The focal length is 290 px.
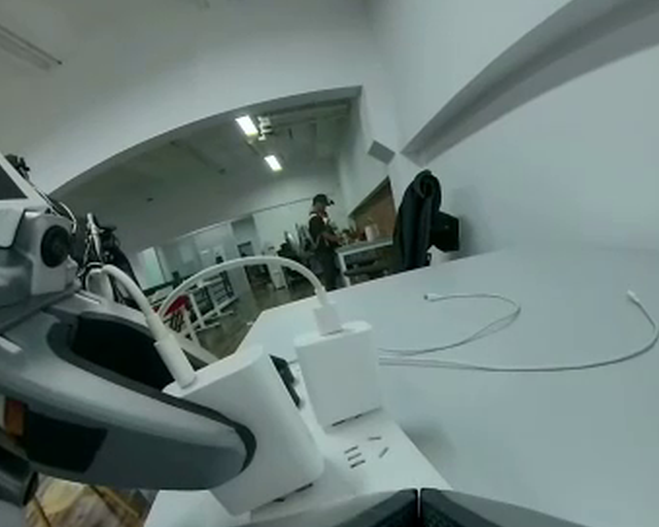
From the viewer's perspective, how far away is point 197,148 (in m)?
5.62

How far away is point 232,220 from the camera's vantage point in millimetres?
5817

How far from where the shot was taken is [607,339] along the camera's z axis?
194 millimetres

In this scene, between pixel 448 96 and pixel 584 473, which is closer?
pixel 584 473

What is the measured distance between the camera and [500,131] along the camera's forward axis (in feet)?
4.25

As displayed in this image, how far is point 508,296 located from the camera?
1.335 feet

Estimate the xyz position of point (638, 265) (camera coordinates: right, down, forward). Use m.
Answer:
(0.604, -0.043, 0.387)

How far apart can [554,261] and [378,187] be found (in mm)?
3647

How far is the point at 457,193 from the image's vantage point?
1.92m

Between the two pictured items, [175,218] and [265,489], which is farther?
[175,218]

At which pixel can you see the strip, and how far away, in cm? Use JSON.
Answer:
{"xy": [372, 450], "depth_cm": 13.7}

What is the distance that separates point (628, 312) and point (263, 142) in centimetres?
604.8

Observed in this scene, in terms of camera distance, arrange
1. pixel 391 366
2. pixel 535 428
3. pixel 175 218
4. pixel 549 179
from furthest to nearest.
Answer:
pixel 175 218, pixel 549 179, pixel 391 366, pixel 535 428

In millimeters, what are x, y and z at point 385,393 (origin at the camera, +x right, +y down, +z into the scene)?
(46, 115, 240)

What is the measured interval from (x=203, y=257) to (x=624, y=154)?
6.15 meters

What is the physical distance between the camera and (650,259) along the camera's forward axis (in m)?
0.40

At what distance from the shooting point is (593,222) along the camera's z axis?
0.79 m

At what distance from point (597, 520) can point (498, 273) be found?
0.59m
